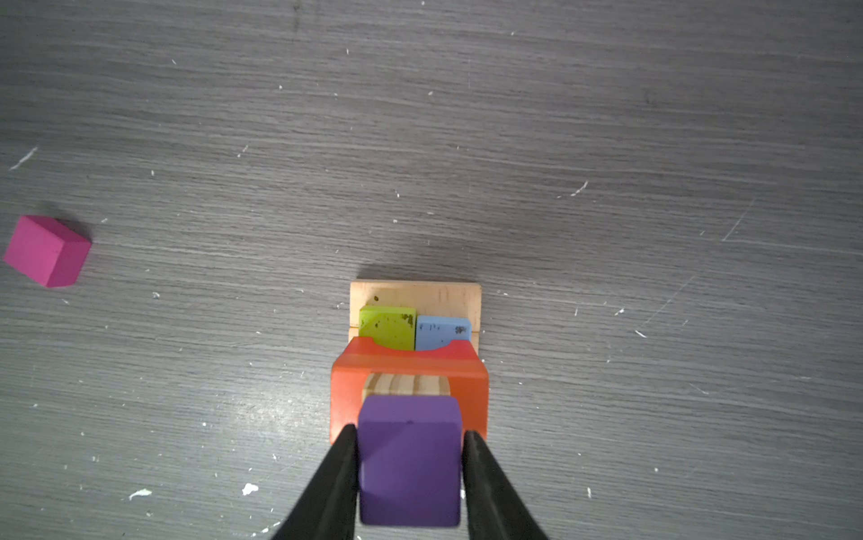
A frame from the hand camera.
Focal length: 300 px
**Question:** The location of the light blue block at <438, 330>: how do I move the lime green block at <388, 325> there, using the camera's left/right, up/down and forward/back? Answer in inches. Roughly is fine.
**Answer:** right 1, down 0 and back 0

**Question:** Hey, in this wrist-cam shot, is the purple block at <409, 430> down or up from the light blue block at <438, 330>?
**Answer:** down

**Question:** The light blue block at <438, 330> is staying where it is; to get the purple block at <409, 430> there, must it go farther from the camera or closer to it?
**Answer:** farther

